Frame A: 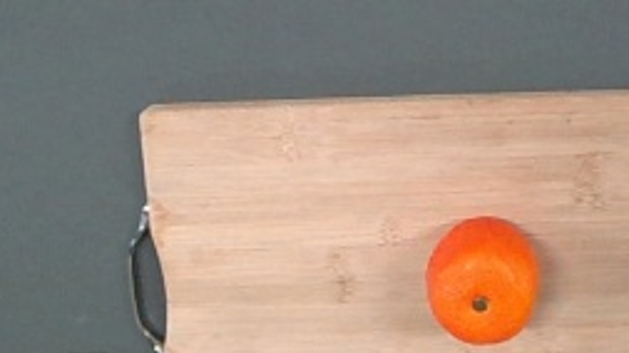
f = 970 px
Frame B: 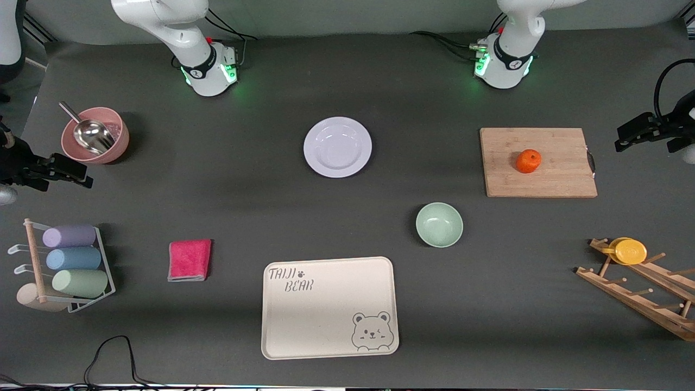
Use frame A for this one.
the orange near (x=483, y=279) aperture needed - 6.6 cm
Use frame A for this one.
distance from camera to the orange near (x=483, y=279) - 53.8 cm
